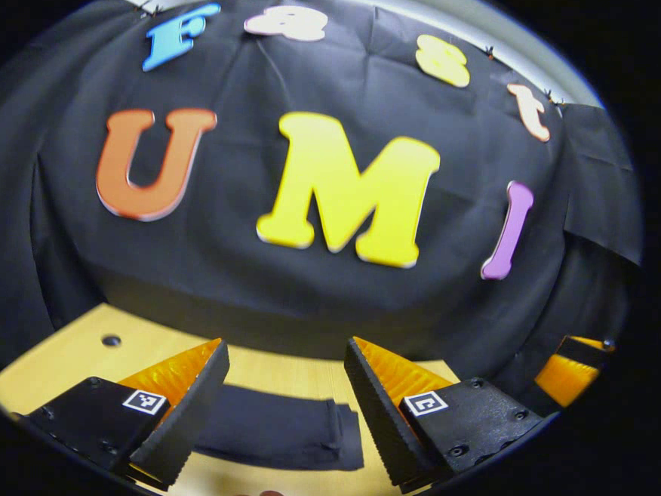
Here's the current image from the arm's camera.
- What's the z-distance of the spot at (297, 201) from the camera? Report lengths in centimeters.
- 42.4 centimeters
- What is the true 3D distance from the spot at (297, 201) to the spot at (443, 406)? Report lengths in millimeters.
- 409 millimeters
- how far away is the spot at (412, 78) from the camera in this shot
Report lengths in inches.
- 16.3 inches
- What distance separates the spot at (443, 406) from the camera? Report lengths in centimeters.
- 5.8 centimeters
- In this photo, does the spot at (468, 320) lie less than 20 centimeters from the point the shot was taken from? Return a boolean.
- false
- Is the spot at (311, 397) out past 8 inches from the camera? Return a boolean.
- true
